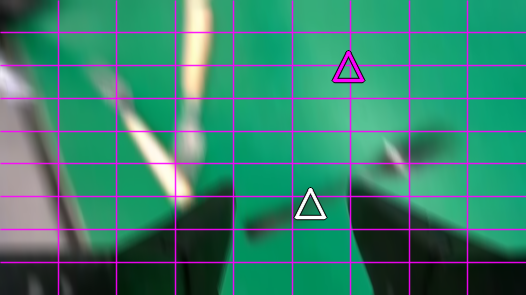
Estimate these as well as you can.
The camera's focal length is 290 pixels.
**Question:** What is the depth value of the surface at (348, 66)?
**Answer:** 0.296 metres

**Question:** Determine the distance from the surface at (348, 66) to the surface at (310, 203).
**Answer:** 0.147 metres

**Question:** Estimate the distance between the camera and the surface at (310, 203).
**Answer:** 0.277 metres

